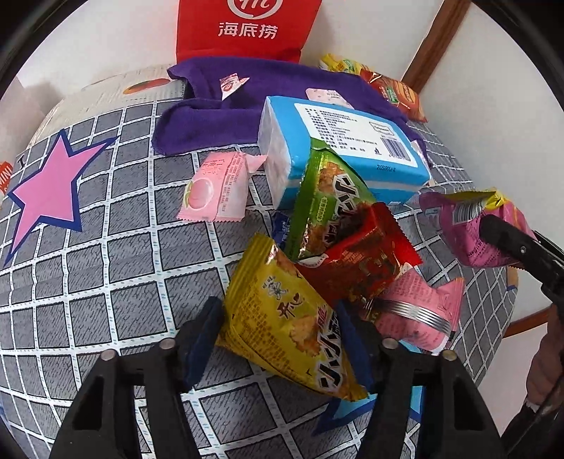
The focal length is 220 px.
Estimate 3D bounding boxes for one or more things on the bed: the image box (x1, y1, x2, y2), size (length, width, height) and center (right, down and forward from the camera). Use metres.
1. blue snack wrapper: [335, 300, 374, 388]; [0.041, 0.004, 0.066]; [0.027, 0.056, 0.096] m

